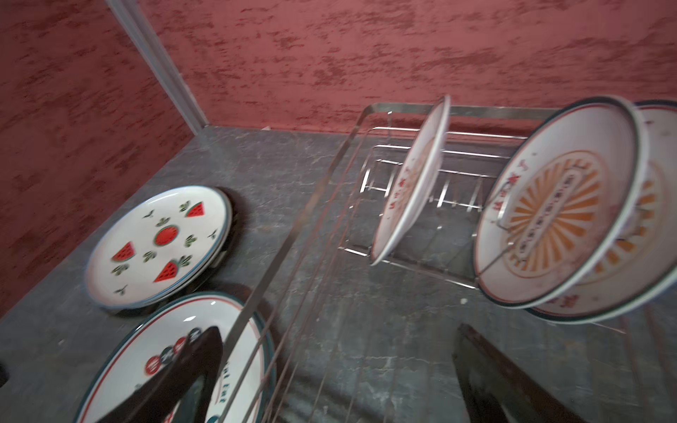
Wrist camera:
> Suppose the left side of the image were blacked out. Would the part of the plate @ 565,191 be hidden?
No
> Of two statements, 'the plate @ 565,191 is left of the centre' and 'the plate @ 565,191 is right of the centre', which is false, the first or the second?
The first
